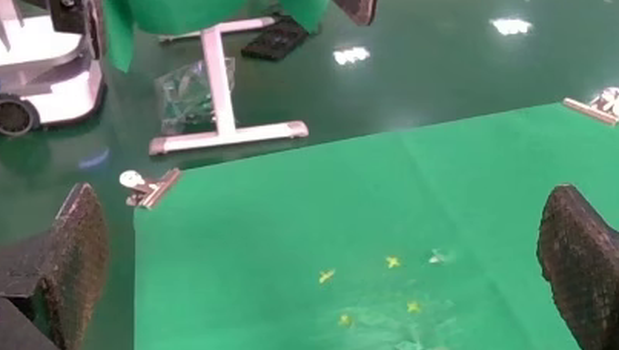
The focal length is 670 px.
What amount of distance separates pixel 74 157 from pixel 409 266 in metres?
1.707

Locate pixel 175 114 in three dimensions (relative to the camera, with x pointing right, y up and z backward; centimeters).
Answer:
(-44.7, 20.2, -221.1)

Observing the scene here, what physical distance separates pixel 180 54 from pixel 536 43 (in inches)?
54.44

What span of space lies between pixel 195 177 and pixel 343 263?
0.730ft

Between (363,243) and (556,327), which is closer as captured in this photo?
(556,327)

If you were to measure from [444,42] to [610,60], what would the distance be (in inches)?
21.32

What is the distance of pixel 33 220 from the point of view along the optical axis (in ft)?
6.126

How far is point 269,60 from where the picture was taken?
2343 millimetres

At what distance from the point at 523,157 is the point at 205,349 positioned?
0.445m

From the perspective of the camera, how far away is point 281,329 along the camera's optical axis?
58.6 cm

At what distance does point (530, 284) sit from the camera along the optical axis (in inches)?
24.74

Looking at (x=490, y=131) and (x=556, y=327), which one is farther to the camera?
(x=490, y=131)

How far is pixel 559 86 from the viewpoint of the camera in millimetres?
2121

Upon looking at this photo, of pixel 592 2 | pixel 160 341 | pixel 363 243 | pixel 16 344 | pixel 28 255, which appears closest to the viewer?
pixel 16 344

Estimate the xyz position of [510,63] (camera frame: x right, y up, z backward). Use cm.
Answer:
(66.3, 36.9, -224.7)

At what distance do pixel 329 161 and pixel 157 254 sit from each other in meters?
0.238

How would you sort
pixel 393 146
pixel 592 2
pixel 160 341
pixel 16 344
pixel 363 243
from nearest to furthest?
pixel 16 344 → pixel 160 341 → pixel 363 243 → pixel 393 146 → pixel 592 2

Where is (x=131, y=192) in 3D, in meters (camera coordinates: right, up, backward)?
(-0.205, -0.020, -0.761)

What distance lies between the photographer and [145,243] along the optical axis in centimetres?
68.2

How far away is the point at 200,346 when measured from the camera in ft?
1.874

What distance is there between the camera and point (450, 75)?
7.234 feet

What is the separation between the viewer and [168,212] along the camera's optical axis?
2.370 ft
